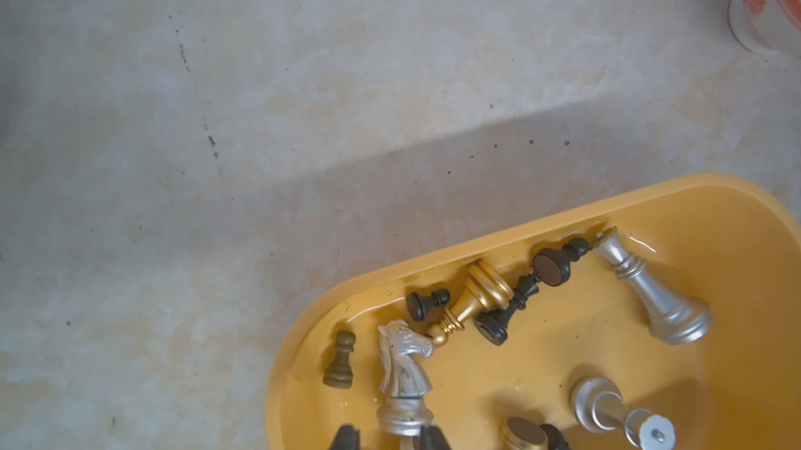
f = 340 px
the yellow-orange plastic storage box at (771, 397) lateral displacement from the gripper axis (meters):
right by 0.199
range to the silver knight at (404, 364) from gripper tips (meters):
0.084
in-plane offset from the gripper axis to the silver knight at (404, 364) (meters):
right by 0.014, then down by 0.046
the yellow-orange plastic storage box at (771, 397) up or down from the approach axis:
down
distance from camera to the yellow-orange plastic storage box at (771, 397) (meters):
0.172
